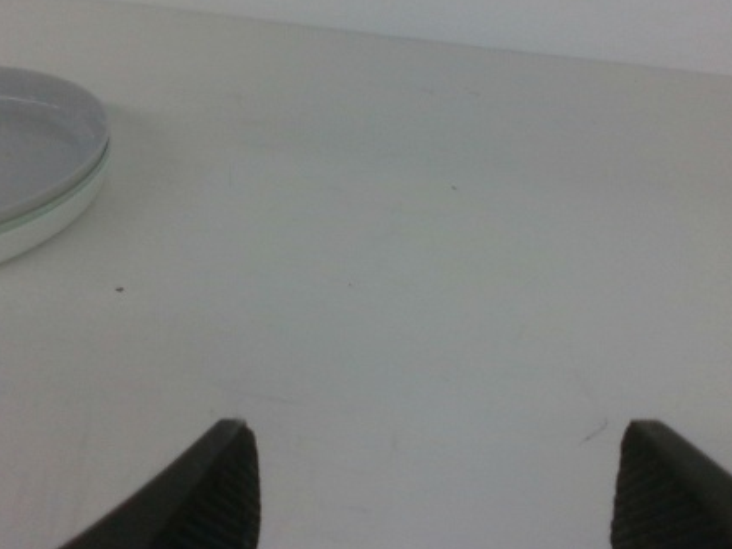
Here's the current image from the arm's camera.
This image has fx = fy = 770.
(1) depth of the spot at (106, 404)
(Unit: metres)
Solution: 0.306 m.
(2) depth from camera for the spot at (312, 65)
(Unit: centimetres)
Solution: 57.3 cm.
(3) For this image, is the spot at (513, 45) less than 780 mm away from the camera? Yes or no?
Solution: Yes.
